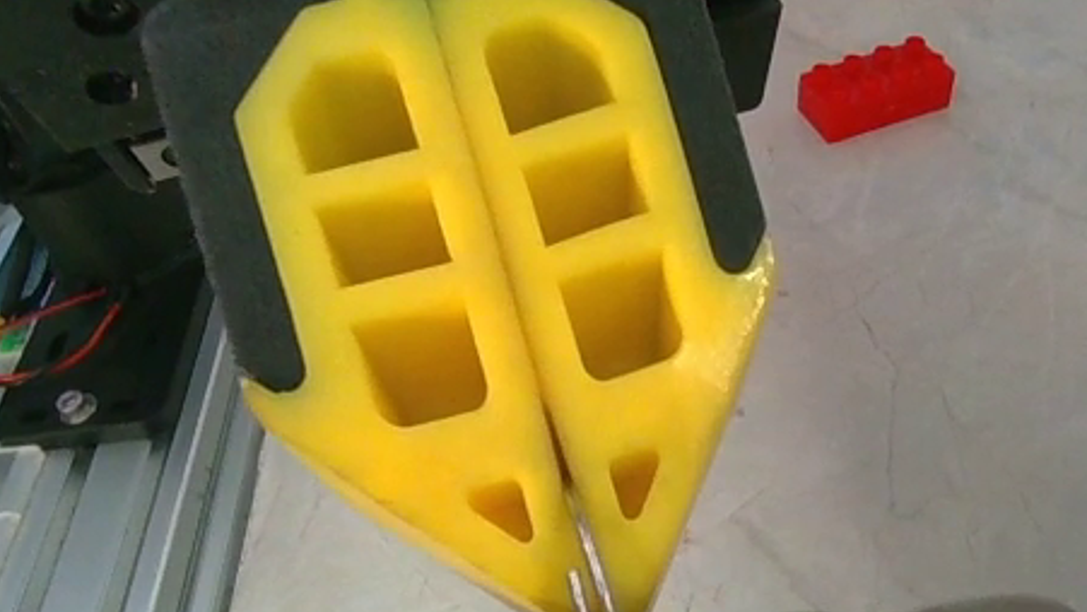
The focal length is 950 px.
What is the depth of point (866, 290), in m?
0.370
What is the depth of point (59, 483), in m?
0.346
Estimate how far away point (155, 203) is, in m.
0.370
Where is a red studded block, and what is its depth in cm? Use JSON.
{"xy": [856, 95], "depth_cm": 42.2}
